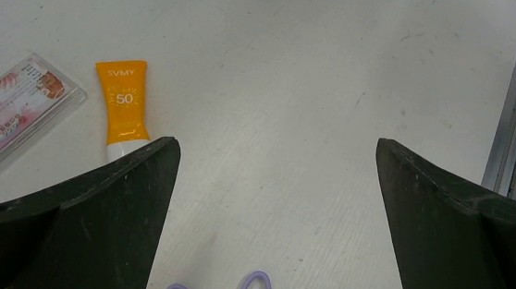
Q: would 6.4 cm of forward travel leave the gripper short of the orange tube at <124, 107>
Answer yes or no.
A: yes
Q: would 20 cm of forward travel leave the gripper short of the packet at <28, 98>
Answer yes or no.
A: no
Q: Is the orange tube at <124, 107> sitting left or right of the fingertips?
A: left
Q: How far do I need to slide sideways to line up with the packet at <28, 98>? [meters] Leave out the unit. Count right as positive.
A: -0.22
